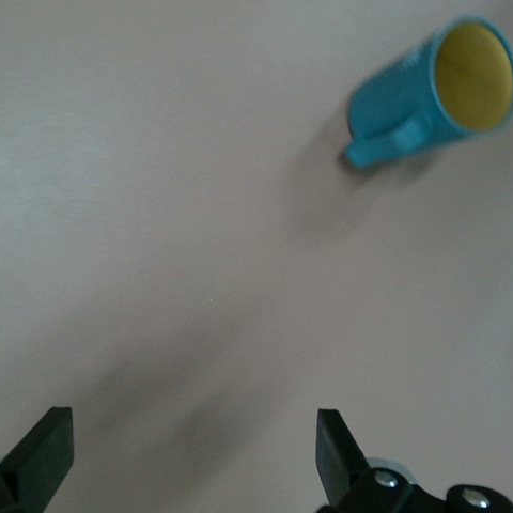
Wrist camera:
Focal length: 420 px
To get farther from the cup, which way should the gripper slide sideways in the camera's view, left or right?
Answer: left
In the camera view, which side of the cup, right or left, faces toward the gripper?
Answer: left
If the gripper slid straight sideways into the handle, which side of the handle, as the camera sees it, would not take the hit, left or right?
Answer: right
